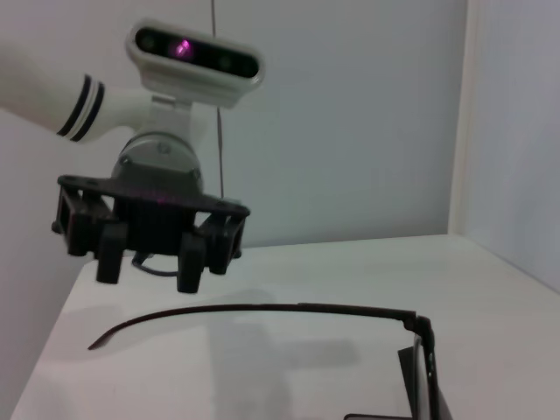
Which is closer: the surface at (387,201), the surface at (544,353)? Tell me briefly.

The surface at (544,353), by the look of it.

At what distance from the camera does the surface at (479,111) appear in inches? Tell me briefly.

Around 31.7 inches.

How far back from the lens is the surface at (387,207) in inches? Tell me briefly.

Maybe 34.3 inches.

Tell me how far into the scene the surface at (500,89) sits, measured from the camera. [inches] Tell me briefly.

Close to 29.4 inches.

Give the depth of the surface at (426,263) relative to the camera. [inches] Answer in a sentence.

I'd estimate 30.4 inches.

